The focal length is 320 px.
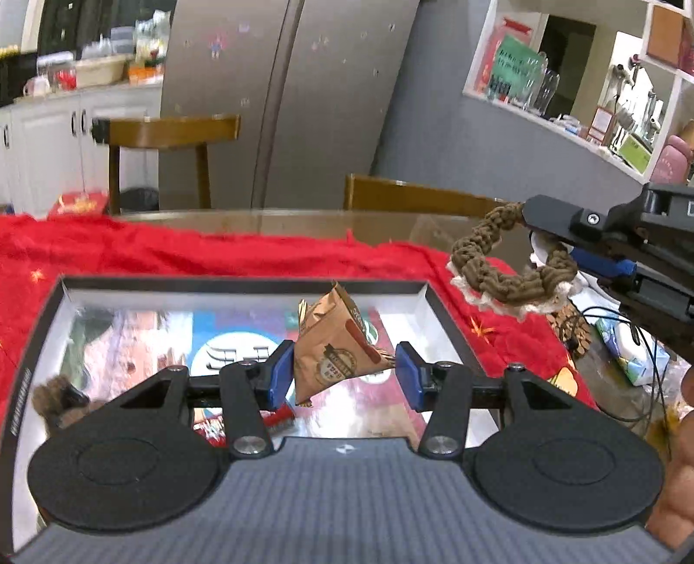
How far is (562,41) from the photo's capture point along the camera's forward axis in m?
1.728

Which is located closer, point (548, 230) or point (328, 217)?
point (548, 230)

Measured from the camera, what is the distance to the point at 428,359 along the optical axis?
0.263 m

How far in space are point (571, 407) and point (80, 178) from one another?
1874 millimetres

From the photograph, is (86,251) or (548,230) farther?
(86,251)

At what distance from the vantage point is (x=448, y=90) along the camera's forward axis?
3.512ft

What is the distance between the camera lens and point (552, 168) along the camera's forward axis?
0.757m

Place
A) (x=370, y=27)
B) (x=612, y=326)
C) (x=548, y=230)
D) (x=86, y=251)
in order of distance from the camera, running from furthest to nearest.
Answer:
(x=370, y=27), (x=612, y=326), (x=86, y=251), (x=548, y=230)

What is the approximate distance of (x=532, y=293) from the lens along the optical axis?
5.03 inches

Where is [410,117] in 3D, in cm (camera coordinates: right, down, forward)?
(27.1, -66.9, 127.2)

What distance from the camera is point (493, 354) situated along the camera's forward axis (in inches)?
11.46

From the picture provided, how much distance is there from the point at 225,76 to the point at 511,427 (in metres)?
1.257

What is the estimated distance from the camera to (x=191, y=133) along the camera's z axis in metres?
0.770

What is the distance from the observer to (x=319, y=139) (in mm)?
1267

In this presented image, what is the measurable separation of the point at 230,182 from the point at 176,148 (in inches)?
17.64

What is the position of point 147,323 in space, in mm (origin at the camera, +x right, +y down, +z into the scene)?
(-156, 39, 217)

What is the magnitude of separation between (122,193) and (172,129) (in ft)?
2.566
